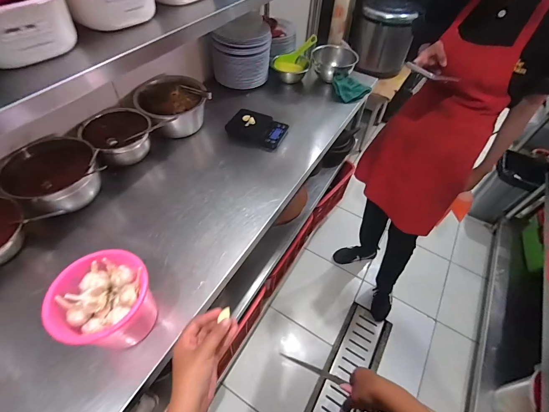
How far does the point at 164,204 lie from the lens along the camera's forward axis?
0.78 meters

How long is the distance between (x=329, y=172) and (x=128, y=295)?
105.5 centimetres

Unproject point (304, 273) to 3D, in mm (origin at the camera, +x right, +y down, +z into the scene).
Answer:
(160, 359, 1529)

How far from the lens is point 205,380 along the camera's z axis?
365 mm

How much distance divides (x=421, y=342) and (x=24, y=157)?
1.66m

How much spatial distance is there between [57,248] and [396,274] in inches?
52.03

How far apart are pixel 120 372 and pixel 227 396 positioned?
2.622ft

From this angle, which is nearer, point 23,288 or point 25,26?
point 25,26

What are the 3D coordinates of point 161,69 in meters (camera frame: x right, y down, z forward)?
(-0.424, -0.510, 1.066)

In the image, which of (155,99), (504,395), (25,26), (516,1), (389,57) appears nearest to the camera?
(25,26)

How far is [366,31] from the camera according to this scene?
191.8cm

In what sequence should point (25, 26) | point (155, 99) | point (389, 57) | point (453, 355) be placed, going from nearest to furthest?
point (25, 26) → point (155, 99) → point (453, 355) → point (389, 57)

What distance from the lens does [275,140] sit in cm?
95.2

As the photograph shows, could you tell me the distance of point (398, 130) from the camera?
1013 mm

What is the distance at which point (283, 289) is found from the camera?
4.898ft

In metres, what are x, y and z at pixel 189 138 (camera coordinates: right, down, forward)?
(-0.301, -0.237, 1.010)

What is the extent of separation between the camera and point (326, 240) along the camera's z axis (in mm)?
1638

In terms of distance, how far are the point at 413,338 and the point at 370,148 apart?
0.94 metres

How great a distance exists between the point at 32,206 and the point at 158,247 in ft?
0.98

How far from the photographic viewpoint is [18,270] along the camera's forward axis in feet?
2.22

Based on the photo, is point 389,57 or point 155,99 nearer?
point 155,99

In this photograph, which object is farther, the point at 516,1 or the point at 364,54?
the point at 364,54

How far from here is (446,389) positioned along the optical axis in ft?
4.08
